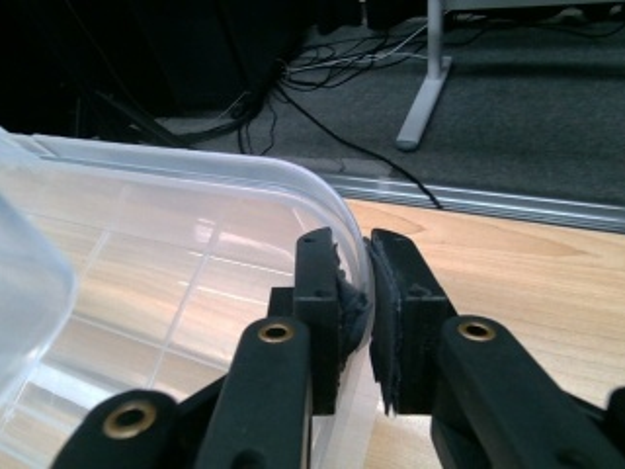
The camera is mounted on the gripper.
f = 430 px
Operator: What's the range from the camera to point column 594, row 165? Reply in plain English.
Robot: Around 1.12 meters.
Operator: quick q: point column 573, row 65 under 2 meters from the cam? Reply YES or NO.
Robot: YES
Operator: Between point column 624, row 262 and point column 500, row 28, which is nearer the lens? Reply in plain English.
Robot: It's point column 624, row 262.
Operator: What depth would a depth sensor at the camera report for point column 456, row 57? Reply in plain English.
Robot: 1.56 meters, roughly.
